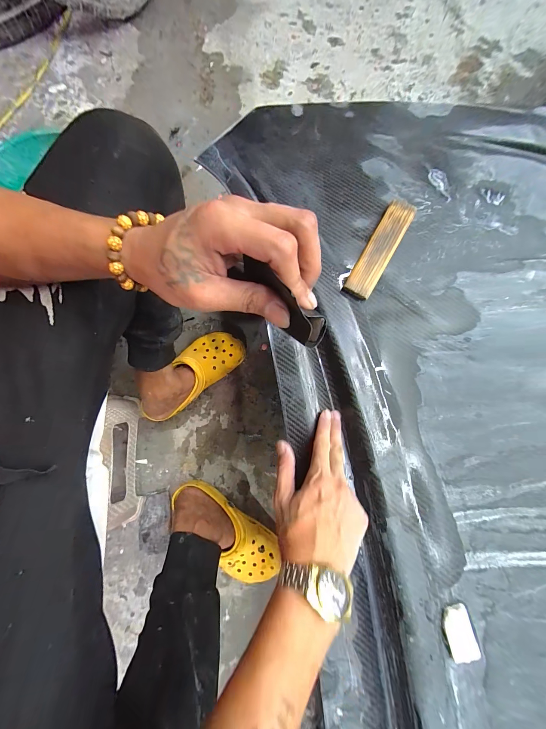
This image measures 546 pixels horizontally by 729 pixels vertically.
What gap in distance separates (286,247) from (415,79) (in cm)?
117.3

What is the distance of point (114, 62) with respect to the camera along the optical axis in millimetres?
850

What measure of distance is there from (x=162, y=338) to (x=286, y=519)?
322 mm

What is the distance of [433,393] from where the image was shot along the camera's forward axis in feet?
1.127

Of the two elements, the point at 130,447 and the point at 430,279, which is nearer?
the point at 430,279

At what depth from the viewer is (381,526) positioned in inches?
12.48

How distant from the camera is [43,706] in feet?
0.915

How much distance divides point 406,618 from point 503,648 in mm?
101

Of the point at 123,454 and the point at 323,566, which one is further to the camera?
the point at 123,454

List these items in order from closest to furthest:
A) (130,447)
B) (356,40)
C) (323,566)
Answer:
(323,566) < (130,447) < (356,40)

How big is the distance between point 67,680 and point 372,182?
0.711 metres

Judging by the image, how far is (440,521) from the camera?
1.040 ft

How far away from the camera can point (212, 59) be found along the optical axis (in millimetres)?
837

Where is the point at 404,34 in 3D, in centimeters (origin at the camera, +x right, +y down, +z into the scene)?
(41.8, -104.8, 89.2)

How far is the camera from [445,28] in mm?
909

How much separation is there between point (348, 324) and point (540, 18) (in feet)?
4.764

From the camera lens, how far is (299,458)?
0.346m

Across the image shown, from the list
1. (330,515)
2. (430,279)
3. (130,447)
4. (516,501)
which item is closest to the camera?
(330,515)

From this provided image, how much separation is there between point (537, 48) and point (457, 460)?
141.5 centimetres

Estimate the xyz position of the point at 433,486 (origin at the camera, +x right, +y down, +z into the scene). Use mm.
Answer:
(186, 141, 325)

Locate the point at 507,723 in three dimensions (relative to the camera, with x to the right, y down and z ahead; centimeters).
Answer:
(23.5, 35.8, 28.0)

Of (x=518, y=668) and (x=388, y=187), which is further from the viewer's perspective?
(x=388, y=187)

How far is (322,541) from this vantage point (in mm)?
255
